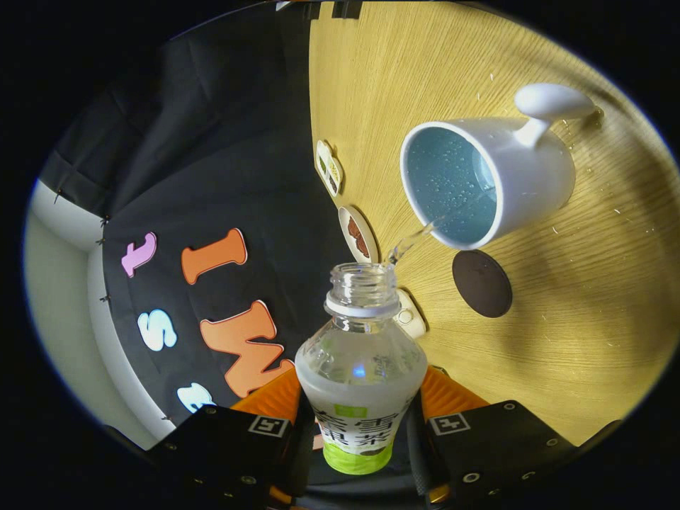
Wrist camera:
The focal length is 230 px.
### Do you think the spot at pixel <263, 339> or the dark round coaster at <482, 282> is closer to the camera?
The dark round coaster at <482, 282>.

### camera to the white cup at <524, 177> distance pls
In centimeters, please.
That's 6.8 centimeters.

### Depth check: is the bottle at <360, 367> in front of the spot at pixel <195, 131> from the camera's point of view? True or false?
True.

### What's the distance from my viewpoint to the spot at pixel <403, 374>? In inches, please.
Roughly 3.3 inches.

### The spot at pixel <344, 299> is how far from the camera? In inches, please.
I'd say 3.7 inches.

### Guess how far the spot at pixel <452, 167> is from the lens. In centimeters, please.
It's 12.4 centimeters away.

